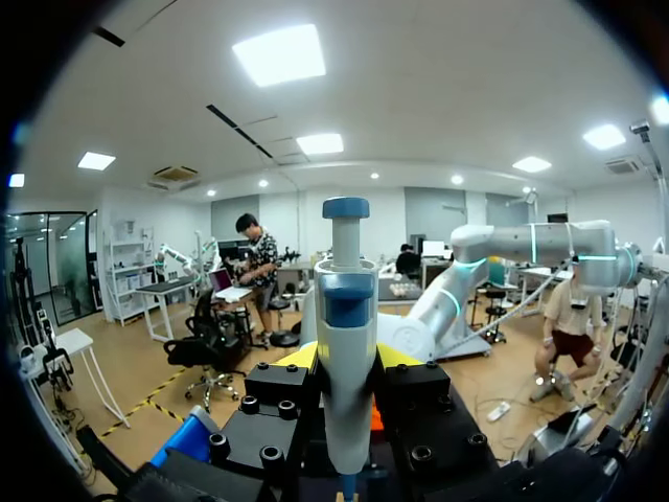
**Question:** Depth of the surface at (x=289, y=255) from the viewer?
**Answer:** About 4493 mm.

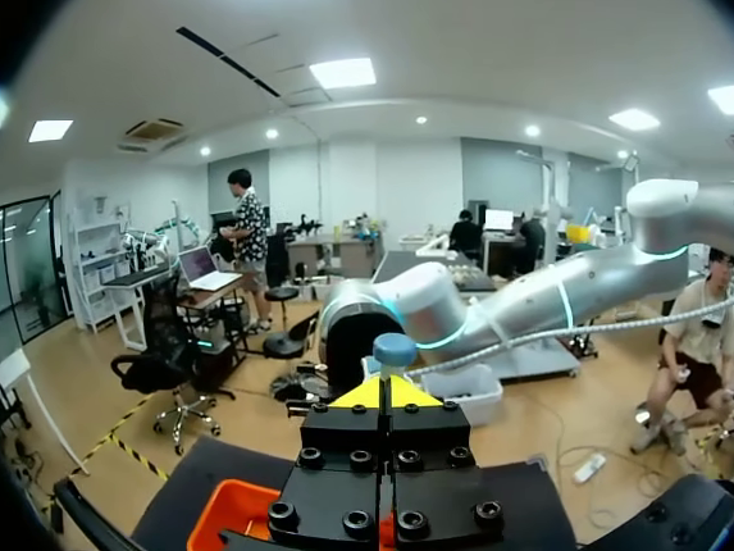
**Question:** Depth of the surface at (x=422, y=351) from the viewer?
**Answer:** About 379 mm.

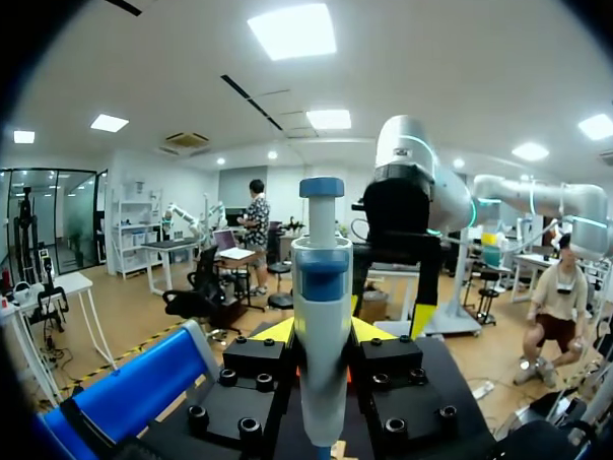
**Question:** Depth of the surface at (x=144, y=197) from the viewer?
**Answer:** About 3656 mm.

